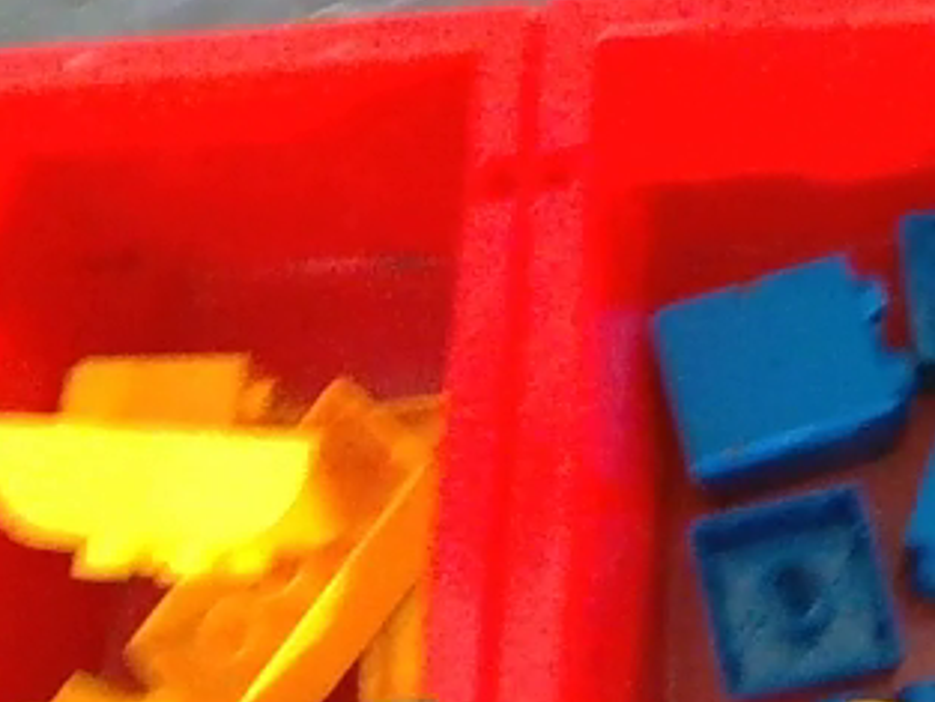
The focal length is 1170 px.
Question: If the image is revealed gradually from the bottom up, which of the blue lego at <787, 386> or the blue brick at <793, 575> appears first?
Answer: the blue brick

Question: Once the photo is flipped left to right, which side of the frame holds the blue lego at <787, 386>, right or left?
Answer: left

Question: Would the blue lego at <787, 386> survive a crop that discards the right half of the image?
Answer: no

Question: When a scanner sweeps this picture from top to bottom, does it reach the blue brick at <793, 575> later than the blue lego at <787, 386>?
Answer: yes

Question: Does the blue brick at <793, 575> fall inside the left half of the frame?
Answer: no

